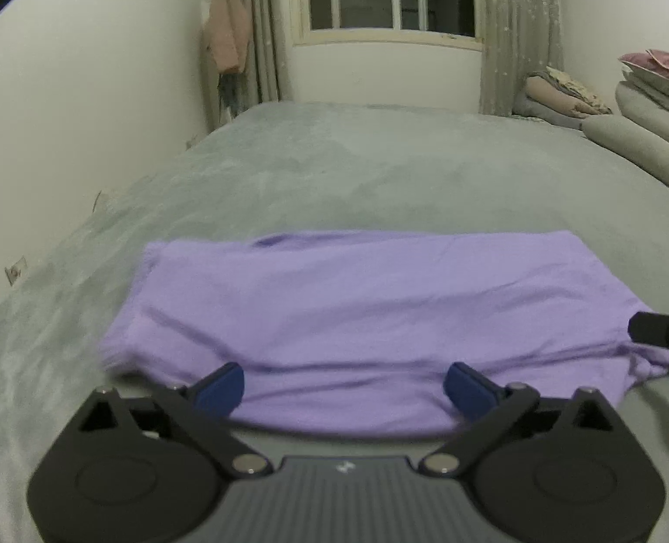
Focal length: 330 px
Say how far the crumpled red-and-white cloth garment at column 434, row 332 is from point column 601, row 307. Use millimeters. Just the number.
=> Not found
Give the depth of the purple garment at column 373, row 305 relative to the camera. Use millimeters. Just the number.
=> 183
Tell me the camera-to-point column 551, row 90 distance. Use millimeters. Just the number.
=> 1474
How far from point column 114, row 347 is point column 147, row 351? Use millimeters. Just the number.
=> 26
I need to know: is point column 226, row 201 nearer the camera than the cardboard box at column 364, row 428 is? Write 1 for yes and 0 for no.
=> No cardboard box in this image
